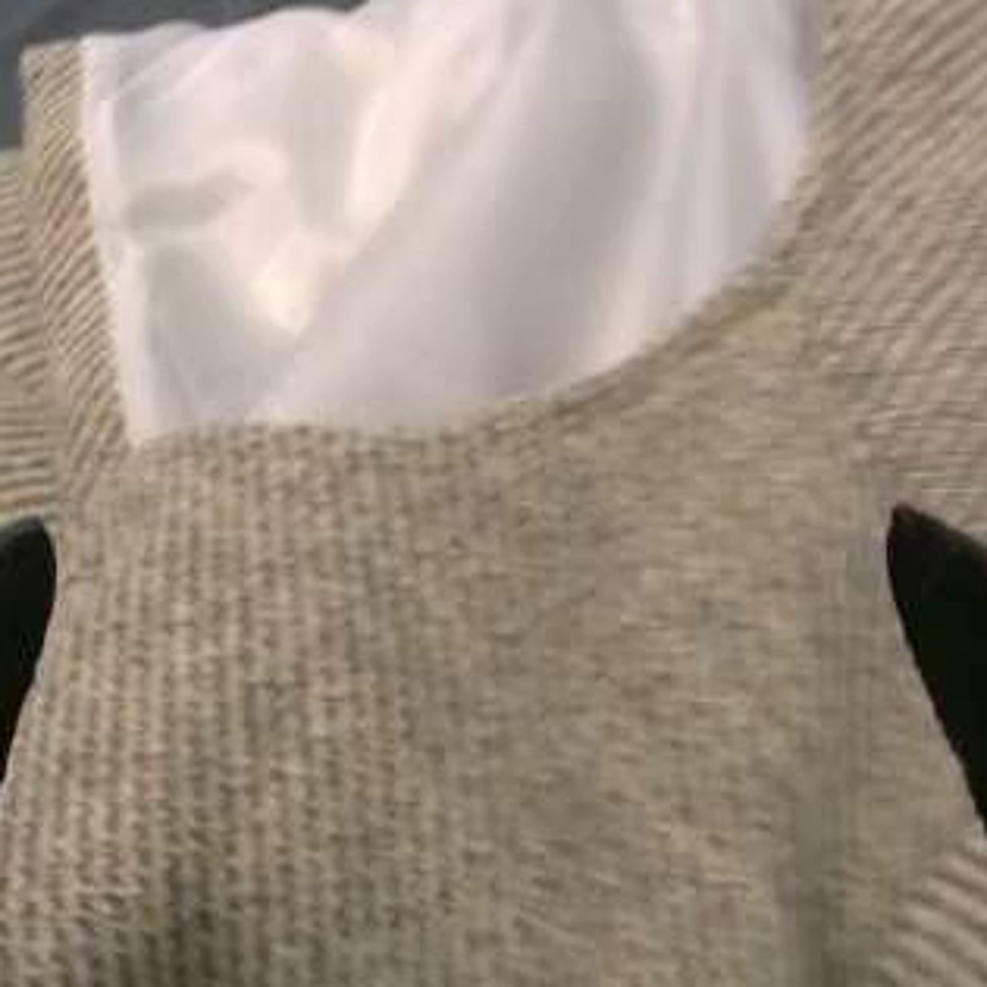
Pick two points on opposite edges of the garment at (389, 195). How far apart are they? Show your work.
Actual size: about 19.7 cm
Opposite edges: (104, 276), (807, 78)
Size in pixels = sqrt((807 - 104)^2 + (276 - 78)^2) = 730 px
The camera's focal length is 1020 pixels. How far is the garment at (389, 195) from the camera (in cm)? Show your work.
Depth = focal length * actual size / size in pixels = 1020 * 19.7 / 730 = 27.5 cm
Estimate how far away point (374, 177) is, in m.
0.306
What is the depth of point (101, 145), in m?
0.318
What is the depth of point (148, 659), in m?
0.184
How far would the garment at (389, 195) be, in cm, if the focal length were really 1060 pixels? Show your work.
Depth = focal length * actual size / size in pixels = 1060 * 19.7 / 730 = 28.6 cm
